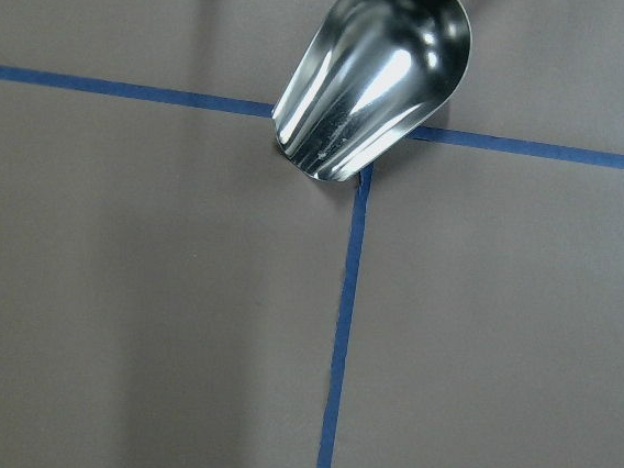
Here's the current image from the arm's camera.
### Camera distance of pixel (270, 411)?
36.7 centimetres

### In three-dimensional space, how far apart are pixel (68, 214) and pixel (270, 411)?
20.2 centimetres

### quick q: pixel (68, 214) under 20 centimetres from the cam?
No

